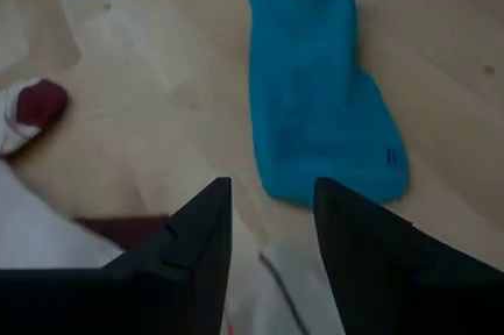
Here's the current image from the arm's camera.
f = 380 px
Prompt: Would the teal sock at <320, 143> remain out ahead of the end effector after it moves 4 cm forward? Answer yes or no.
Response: Yes.

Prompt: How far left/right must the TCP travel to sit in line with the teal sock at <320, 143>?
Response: I'd say 1.3 in right.

